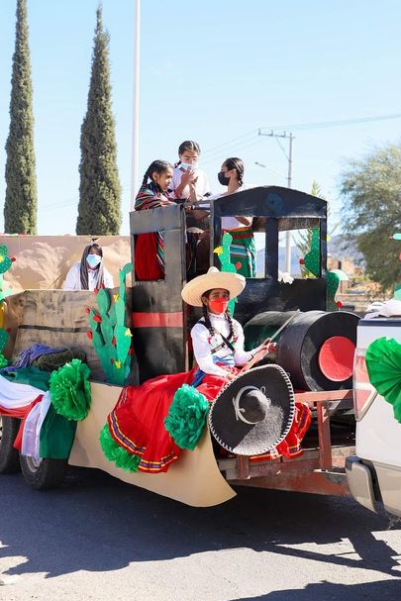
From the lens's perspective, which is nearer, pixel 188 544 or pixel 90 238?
pixel 188 544

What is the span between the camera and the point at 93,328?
285 inches

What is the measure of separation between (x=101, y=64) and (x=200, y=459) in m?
26.4

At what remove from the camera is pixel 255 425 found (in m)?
5.48

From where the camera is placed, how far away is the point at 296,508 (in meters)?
6.71

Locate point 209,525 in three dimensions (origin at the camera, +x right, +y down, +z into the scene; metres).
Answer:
(0.07, 1.65, 6.23)

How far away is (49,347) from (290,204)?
2785 millimetres

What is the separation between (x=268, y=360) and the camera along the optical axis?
626 cm

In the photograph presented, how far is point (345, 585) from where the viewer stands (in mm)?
4892

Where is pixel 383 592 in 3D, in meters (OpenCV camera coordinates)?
(1.02, 1.63, 4.77)

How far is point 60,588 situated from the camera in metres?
4.94

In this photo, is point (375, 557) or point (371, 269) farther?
point (371, 269)

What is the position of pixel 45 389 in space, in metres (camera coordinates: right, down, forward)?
(-1.36, 0.78, 7.41)

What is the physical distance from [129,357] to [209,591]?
2.30 meters

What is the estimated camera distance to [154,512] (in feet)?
21.7

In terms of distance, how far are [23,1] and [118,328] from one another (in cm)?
3104

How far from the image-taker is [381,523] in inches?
245

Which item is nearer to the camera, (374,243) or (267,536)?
(267,536)

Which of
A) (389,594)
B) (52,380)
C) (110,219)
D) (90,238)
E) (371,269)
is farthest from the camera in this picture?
(371,269)

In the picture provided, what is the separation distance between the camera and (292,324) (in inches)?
238

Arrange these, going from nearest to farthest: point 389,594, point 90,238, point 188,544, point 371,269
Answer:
point 389,594 → point 188,544 → point 90,238 → point 371,269

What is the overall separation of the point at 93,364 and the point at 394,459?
12.8ft

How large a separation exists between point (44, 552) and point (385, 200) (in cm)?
3065
